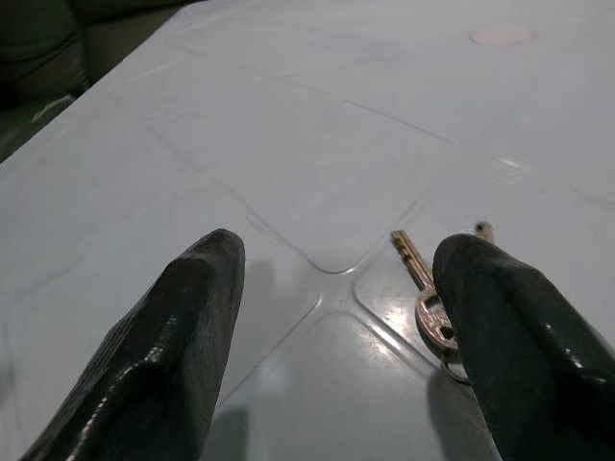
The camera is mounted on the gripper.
(1) Is the distance from the camera to pixel column 249, row 212 smaller than the distance from the camera to pixel column 326, row 114? (Y/N)
Solution: Y
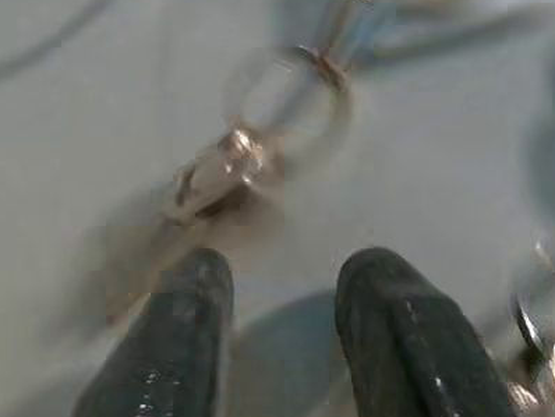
(2) Is the distance from the camera to pixel column 161, row 334 smaller than the distance from the camera to pixel column 25, row 325? (Y/N)
Solution: Y
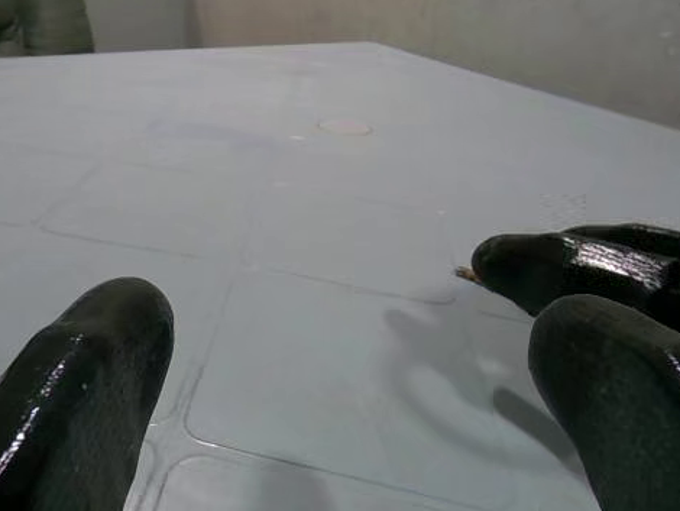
(3) Is the distance from the camera to pixel column 211, row 495 smaller than the distance from the camera to pixel column 87, row 469? (Y/N)
Solution: N
